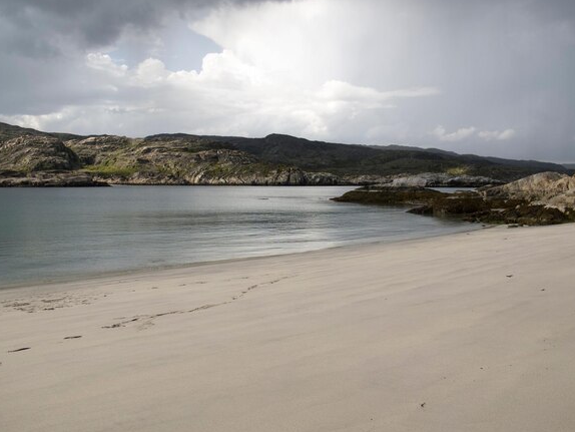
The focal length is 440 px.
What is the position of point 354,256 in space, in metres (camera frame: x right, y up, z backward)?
(2.53, -1.53, -16.86)

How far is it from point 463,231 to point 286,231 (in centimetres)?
1205

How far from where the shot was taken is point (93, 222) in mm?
39973

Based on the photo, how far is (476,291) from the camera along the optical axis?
7.74 meters

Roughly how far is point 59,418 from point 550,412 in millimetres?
3937

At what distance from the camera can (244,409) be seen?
3.67 m

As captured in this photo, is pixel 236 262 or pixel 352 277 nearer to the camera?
pixel 352 277

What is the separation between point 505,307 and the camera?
6.50 meters

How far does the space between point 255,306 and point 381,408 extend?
4.42 meters

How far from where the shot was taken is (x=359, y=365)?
450cm

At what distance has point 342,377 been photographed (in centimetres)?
422

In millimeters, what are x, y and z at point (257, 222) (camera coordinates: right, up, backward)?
(-2732, -578, -41096)

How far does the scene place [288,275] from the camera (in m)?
12.1

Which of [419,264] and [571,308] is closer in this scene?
[571,308]

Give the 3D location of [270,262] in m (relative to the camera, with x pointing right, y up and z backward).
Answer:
(-0.62, -1.74, -16.71)

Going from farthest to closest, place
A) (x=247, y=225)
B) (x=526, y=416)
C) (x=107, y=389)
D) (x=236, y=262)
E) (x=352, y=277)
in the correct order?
(x=247, y=225) → (x=236, y=262) → (x=352, y=277) → (x=107, y=389) → (x=526, y=416)

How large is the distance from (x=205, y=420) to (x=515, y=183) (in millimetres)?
63080

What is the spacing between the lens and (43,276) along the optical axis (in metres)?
16.0

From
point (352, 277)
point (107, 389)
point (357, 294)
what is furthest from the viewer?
point (352, 277)

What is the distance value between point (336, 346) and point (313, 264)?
31.4ft

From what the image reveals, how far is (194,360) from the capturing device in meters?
4.92

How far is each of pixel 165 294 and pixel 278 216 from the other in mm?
38777

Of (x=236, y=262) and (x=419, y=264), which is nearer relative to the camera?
(x=419, y=264)
